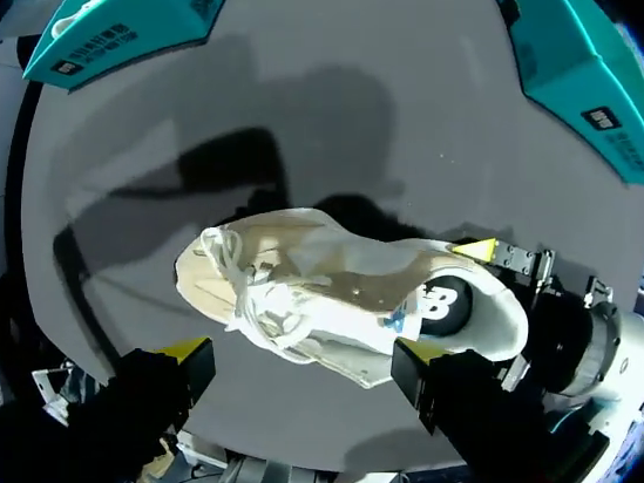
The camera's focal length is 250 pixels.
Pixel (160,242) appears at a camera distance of 24.6 centimetres.
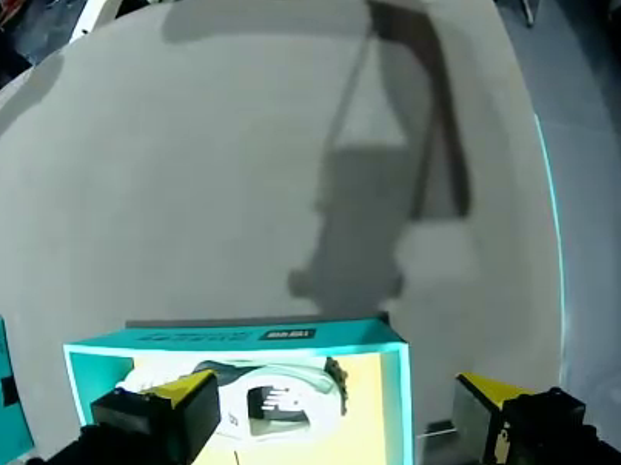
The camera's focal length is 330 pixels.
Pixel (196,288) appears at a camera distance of 41.5 centimetres.
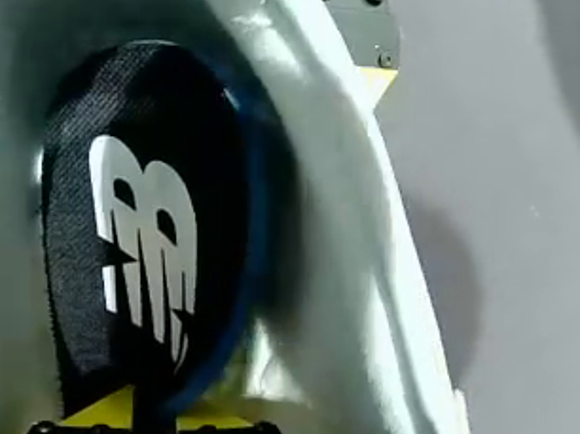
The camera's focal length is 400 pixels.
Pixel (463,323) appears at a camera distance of 15.6 centimetres.
